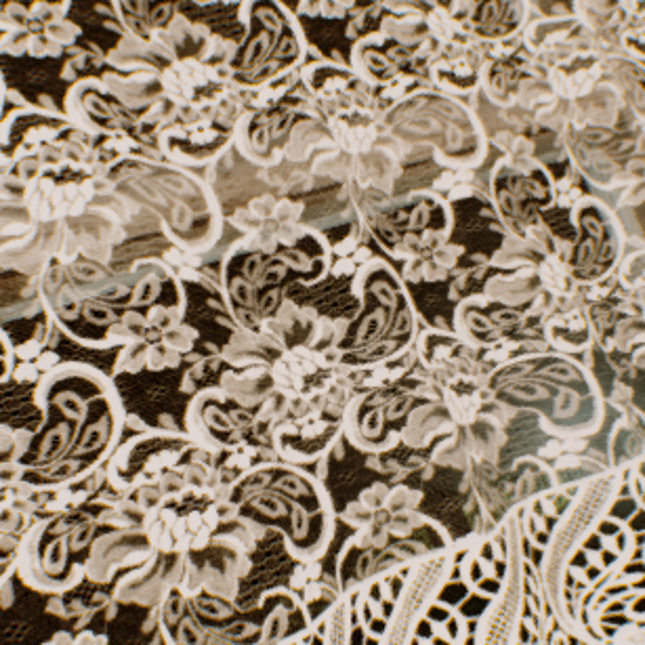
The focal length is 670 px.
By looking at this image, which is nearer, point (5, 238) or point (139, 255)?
point (5, 238)

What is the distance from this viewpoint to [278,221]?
44.6 inches

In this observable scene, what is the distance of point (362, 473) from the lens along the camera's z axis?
1839 inches

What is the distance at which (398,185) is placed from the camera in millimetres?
1224

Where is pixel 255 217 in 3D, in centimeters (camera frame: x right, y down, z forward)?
(-11, -17, 112)

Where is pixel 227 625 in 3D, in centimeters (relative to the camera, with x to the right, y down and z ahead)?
(-203, 648, 1394)

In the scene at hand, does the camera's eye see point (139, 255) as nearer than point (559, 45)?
Yes

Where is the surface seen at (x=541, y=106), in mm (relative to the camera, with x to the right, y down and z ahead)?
(420, -413, 1333)

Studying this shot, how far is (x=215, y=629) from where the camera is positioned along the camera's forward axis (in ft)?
64.0

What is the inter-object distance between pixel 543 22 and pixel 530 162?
0.32m

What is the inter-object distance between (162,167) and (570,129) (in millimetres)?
822

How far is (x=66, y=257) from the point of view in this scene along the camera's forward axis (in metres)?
0.98

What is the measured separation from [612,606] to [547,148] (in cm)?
1295

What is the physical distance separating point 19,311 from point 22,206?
157 mm

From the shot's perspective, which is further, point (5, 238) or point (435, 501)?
point (435, 501)

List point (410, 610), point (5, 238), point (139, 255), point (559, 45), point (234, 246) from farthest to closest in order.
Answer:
1. point (410, 610)
2. point (559, 45)
3. point (234, 246)
4. point (139, 255)
5. point (5, 238)

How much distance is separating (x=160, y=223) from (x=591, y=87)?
92 cm

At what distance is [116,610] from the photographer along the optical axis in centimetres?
3109

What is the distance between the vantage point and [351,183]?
3.88 feet

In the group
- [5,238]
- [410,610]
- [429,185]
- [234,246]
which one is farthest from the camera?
[410,610]

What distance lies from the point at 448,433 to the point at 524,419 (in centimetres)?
895

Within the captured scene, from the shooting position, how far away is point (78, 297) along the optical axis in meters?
1.06

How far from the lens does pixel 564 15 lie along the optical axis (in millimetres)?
1451
